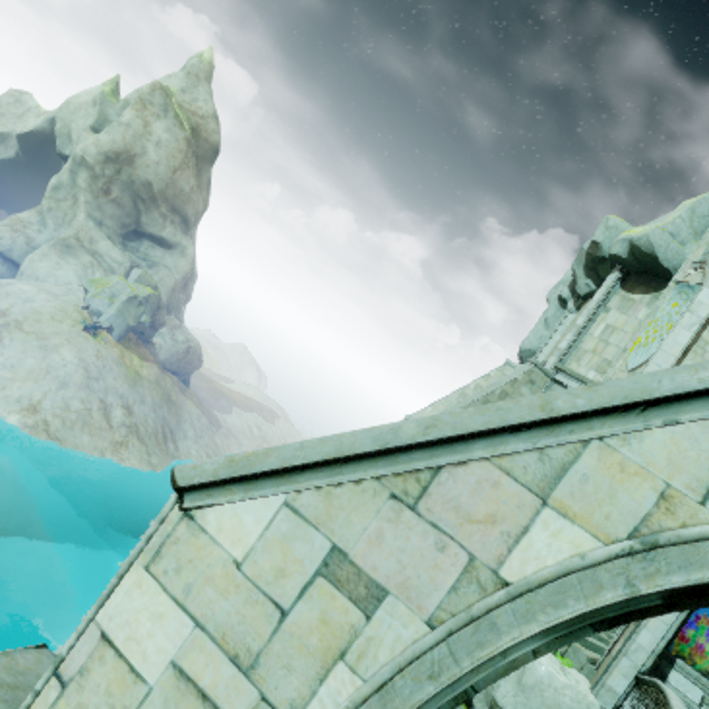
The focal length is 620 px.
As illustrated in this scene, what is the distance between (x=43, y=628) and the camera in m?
27.6

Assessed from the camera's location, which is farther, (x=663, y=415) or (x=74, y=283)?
(x=74, y=283)

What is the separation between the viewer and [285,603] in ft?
13.7

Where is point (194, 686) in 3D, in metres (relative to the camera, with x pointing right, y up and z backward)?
(-1.08, -2.31, -4.24)

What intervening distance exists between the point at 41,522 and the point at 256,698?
42198mm

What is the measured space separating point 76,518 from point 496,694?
35.2 metres

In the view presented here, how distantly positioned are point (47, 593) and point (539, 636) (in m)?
32.2

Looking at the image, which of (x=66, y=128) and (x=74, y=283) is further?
(x=66, y=128)

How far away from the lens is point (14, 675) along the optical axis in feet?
17.0

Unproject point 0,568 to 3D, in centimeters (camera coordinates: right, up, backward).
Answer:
(-1634, -1022, -3032)

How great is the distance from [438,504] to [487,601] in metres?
0.68

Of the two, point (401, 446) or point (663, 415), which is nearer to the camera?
point (663, 415)

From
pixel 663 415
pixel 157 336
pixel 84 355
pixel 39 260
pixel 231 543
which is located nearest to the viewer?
pixel 663 415

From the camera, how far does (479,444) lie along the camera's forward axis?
3940 mm

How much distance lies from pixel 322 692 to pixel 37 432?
45.5 metres

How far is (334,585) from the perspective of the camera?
407 cm

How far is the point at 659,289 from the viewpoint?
2834 cm

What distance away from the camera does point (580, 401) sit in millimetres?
3689

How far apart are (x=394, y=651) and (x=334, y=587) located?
1.88 ft

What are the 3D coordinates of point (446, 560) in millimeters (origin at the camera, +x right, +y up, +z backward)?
(603, -1336, -3832)

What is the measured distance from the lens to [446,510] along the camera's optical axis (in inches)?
155

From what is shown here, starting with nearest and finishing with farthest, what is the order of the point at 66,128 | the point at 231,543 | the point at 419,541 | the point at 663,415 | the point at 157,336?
the point at 663,415 < the point at 419,541 < the point at 231,543 < the point at 157,336 < the point at 66,128

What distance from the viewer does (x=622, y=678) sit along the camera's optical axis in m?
14.3
